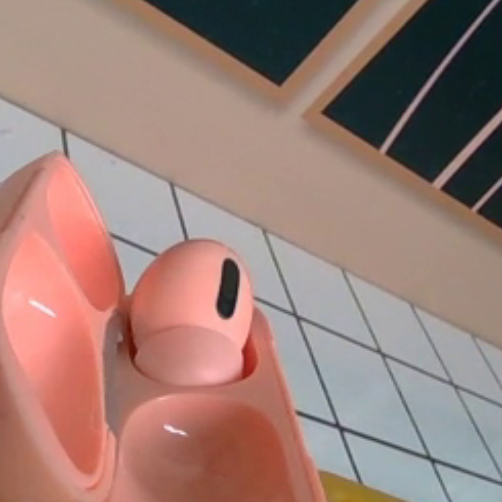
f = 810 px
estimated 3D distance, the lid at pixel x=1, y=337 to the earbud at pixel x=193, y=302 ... 3 centimetres
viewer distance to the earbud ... 9 centimetres
